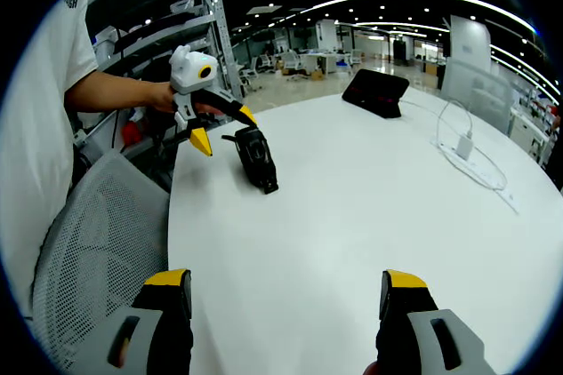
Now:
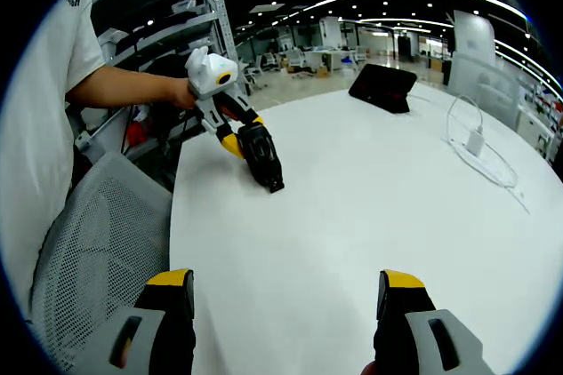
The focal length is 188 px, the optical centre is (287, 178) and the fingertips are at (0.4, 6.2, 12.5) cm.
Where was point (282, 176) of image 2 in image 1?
[277, 178]
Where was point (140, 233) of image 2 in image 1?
[139, 231]
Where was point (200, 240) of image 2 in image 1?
[198, 238]
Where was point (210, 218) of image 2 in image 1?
[205, 218]
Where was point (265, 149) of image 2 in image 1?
[260, 152]
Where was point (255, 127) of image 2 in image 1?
[252, 131]
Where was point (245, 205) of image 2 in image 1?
[241, 206]
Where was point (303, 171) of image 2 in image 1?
[298, 172]
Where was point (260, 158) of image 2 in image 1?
[255, 160]
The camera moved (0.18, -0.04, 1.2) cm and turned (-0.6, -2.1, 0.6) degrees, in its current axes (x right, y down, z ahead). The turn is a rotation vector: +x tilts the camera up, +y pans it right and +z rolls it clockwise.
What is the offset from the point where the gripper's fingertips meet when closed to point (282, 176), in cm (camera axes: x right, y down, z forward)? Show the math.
Match in image 1: (277, 178)
Lens distortion: small
With the camera's turn undone = (277, 178) rotated by (0.6, 2.1, -0.6) degrees = (284, 176)
Parallax in x = 284 - 282 = 2 px, too small to triangulate
Depth by eye ≈ 29.9 cm
Right of the camera ≈ -0.7 cm
Down from the camera ≈ -0.2 cm
Offset = (right, down, depth) - fingertips = (-0.7, -0.2, 29.9) - (0.4, 6.2, 12.5) = (-1.1, -6.4, 17.4) cm
Between the fingers? no
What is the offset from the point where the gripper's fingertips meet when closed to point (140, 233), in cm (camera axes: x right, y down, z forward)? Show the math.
Match in image 1: (139, 231)
Lens distortion: too large to triangulate
Depth by eye ≈ 22.5 cm
Right of the camera ≈ -23.4 cm
Down from the camera ≈ 8.9 cm
Offset = (right, down, depth) - fingertips = (-23.4, 8.9, 22.5) - (0.4, 6.2, 12.5) = (-23.8, 2.7, 10.0) cm
Between the fingers? no
